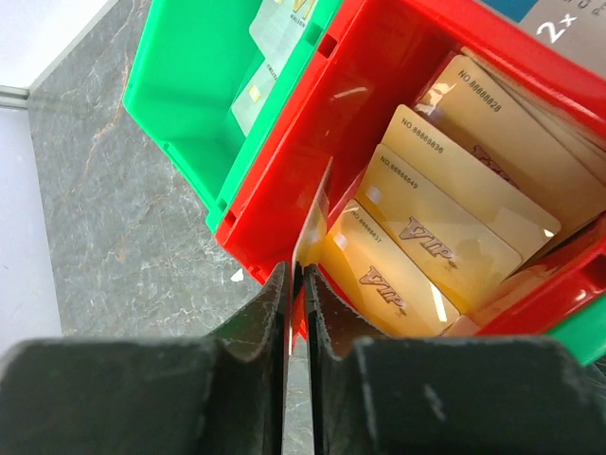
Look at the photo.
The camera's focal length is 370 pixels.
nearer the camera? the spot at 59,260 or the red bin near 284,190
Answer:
Looks like the red bin near 284,190.
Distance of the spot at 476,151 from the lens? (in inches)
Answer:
6.4 in.
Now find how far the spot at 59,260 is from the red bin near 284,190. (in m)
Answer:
0.547 m
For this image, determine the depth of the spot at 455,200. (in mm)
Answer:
167 mm from the camera.
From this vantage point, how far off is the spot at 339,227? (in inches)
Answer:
It's roughly 8.9 in from the lens.
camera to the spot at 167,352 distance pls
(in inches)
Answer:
The camera is 1.3 in from the spot at 167,352.
